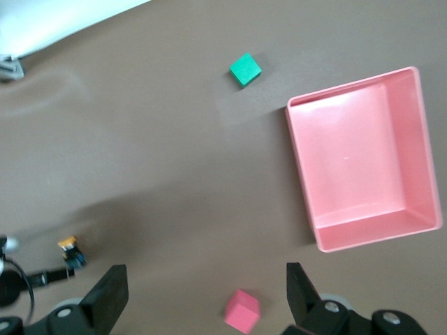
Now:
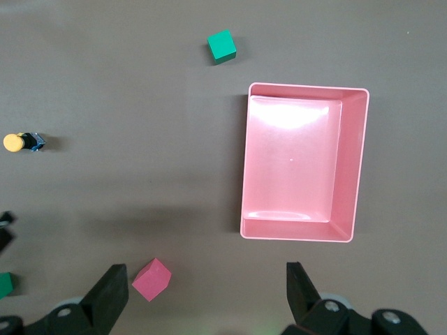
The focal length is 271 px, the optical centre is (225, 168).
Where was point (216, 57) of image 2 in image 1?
[243, 83]
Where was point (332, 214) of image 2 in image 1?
[407, 200]
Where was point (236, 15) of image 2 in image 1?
[249, 34]
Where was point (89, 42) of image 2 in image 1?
[120, 106]
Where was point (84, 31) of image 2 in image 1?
[113, 98]
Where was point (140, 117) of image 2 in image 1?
[185, 161]
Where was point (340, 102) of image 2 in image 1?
[382, 85]
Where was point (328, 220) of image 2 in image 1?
[403, 207]
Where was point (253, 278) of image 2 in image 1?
[340, 284]
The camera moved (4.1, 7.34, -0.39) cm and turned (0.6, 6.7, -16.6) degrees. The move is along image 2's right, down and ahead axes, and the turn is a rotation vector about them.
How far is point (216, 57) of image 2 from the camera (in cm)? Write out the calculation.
Same point in image 1: (243, 83)
Lens distortion: small
With the camera's turn undone = (243, 83) rotated by (-0.6, -6.7, 16.6) degrees = (235, 91)
Shift in y = 91 - 57 = 34 px
Pixels from centre = 91 - 168 = -77 px
Depth = (focal length * move down - pixels from centre * move ahead) / shift = (271 * 7.34 - (-77) * (-0.39)) / 34 = (1989.14 - 30.03) / 34 = 1959.11 / 34 = 57.6 cm
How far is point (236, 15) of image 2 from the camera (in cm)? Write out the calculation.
Same point in image 1: (249, 34)
Lens distortion: small
With the camera's turn undone = (249, 34) rotated by (-0.6, -6.7, 16.6) degrees = (254, 47)
Shift in y = 47 - 15 = 32 px
Pixels from centre = 47 - 168 = -121 px
Depth = (focal length * move down - pixels from centre * move ahead) / shift = (271 * 7.34 - (-121) * (-0.39)) / 32 = (1989.14 - 47.19) / 32 = 1941.95 / 32 = 60.7 cm
